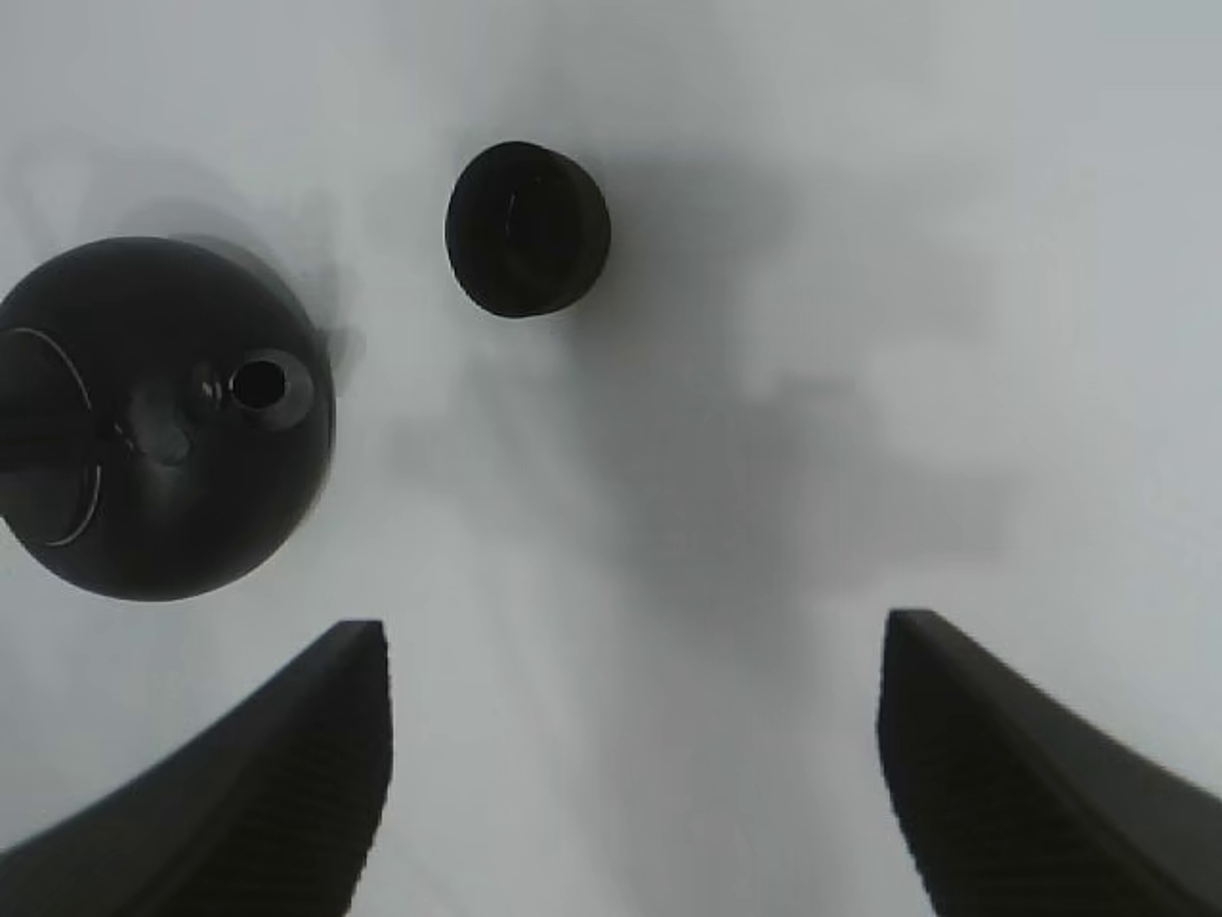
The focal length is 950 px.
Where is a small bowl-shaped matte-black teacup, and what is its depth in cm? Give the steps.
Position in the image: (527, 224)
Edges: (527, 144), (527, 316)
Size in pixels = 316 - 144 = 172 px
Actual size ≈ 4.9 cm
Distance from the camera = focal length × actual size / size in pixels = 950 × 4.9 / 172 = 27.1 cm
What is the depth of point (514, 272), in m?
0.29
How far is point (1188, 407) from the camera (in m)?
0.23
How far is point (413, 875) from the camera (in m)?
0.37
